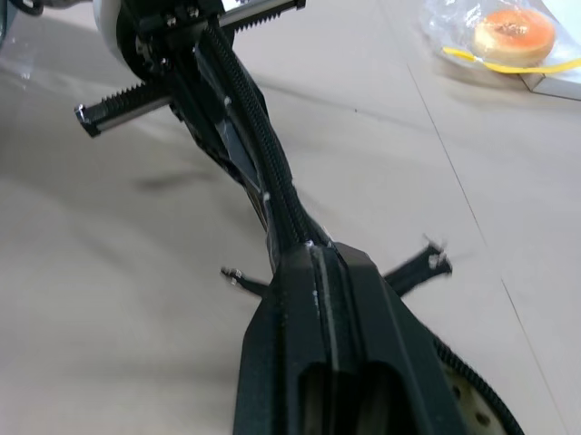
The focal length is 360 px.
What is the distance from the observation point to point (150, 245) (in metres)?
0.21

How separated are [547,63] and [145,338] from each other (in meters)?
0.53

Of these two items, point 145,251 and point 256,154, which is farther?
point 145,251

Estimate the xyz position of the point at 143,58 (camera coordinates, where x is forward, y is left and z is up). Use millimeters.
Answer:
(157, 63, 70)

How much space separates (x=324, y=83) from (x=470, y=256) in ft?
0.68

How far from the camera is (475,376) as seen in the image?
76 mm

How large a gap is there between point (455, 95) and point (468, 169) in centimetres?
11.3

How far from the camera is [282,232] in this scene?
9.7 cm

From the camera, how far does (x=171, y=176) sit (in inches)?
9.41

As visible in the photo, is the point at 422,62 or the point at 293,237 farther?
the point at 422,62

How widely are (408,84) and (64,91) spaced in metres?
0.33

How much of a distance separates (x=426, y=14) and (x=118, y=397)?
55.6cm

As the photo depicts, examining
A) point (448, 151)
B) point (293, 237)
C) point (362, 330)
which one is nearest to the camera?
point (362, 330)

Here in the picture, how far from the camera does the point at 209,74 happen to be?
0.396 feet

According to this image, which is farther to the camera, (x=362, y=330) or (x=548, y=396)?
(x=548, y=396)

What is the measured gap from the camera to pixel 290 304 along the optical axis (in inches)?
2.55

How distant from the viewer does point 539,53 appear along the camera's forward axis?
0.43 m

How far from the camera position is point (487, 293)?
0.27m

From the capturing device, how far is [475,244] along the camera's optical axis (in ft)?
0.96

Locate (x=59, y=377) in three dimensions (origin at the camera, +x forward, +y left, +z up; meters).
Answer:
(0.169, 0.108, -0.076)

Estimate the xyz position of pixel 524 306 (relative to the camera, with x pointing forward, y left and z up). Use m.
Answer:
(0.272, -0.181, -0.068)

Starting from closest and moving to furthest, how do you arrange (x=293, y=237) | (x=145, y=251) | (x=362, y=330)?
(x=362, y=330)
(x=293, y=237)
(x=145, y=251)

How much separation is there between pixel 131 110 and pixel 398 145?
24.5 cm
